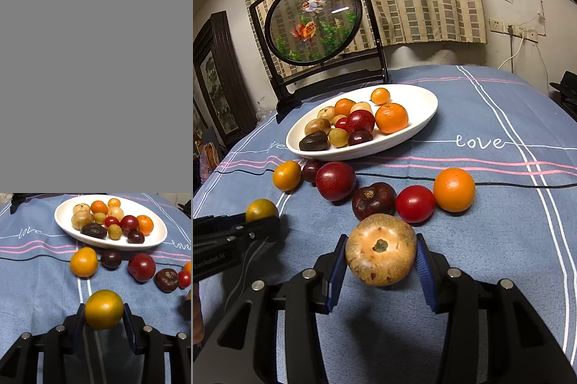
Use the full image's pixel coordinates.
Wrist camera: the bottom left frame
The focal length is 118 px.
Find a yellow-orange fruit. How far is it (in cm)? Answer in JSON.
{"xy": [103, 309], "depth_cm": 9.8}
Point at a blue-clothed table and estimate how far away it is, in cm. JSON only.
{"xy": [7, 279], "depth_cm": 14.1}
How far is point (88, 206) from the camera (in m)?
0.236
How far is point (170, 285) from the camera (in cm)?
15.8
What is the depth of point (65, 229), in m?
0.172
